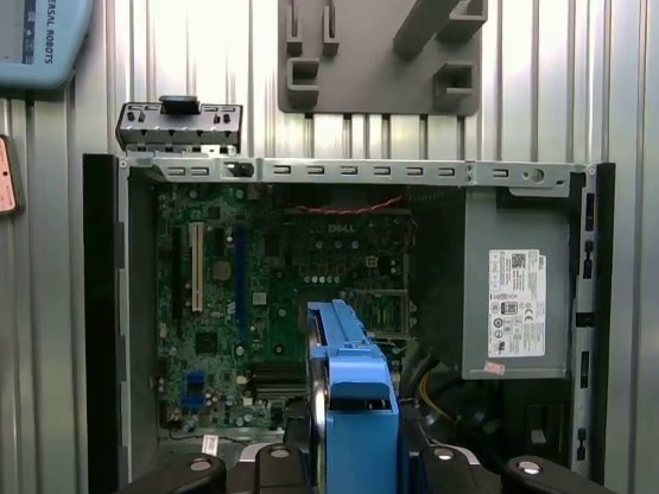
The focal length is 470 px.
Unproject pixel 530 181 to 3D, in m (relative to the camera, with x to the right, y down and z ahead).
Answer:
(0.137, -0.045, 0.325)

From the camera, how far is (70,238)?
0.463m

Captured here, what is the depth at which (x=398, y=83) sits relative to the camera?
483 millimetres

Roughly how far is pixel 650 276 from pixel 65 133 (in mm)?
635

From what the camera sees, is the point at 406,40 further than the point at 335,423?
Yes

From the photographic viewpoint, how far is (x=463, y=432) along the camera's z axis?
0.489 metres

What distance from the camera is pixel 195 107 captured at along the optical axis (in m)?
0.343

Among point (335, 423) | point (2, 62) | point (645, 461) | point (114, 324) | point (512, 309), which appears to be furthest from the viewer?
point (645, 461)

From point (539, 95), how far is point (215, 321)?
1.351 ft

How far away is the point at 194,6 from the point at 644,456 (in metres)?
0.683

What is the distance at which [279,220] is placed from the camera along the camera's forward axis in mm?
465

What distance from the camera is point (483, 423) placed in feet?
1.615

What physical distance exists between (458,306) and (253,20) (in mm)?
347

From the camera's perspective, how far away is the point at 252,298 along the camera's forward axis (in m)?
0.465

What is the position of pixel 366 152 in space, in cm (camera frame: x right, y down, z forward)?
(3.8, -9.8, 48.9)

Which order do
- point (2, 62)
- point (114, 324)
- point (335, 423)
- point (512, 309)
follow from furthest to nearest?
1. point (2, 62)
2. point (512, 309)
3. point (114, 324)
4. point (335, 423)

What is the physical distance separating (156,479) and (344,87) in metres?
0.437

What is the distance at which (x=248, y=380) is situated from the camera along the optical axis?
1.521 feet

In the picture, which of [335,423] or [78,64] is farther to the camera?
[78,64]

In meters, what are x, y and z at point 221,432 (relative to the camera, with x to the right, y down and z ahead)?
(-0.109, 0.187, 0.468)

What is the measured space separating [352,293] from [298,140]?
165mm

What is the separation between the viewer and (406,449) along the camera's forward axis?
0.408 feet

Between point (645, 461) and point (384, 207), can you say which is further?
point (645, 461)
